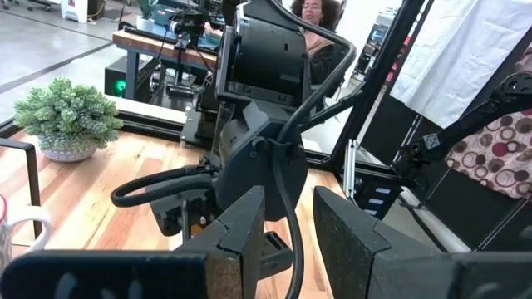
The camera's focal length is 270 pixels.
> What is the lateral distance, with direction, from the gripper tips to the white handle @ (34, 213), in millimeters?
Left by 214 millimeters
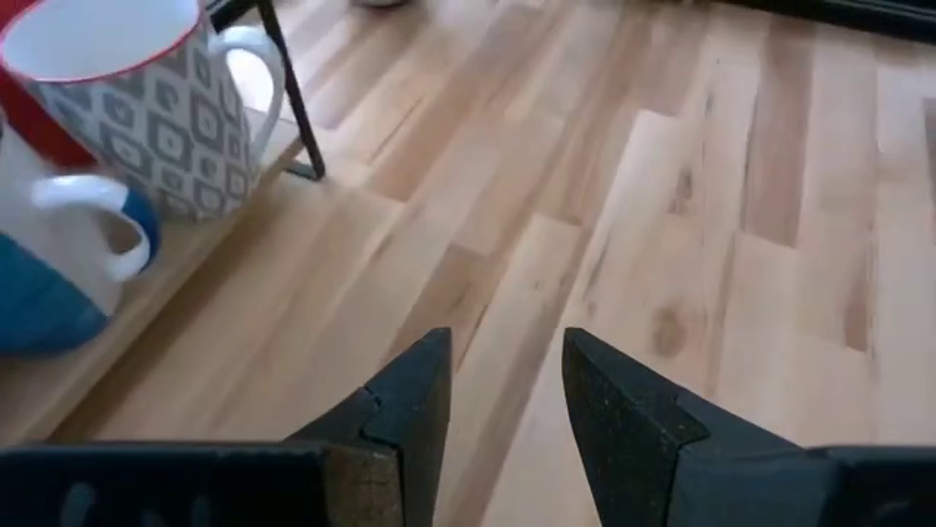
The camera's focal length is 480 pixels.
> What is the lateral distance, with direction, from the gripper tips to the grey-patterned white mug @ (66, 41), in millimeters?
Left by 189 millimeters
